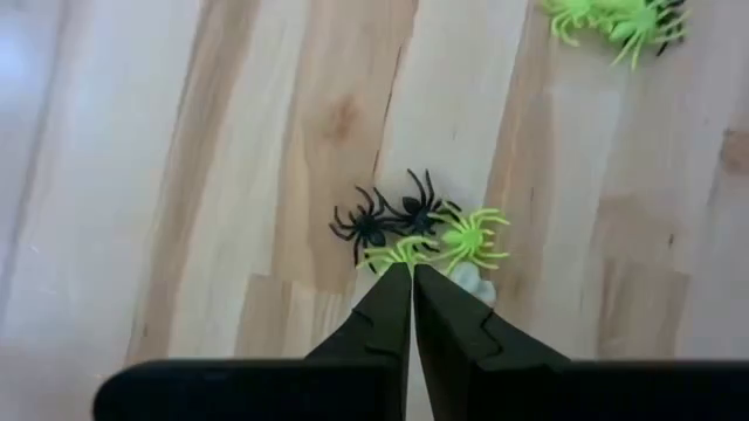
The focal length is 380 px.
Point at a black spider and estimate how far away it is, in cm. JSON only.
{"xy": [368, 227], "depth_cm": 15.3}
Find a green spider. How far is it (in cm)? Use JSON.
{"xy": [466, 237], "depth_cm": 15.2}
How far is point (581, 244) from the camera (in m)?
0.154
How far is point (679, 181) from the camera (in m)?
0.153
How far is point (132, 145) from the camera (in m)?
0.154
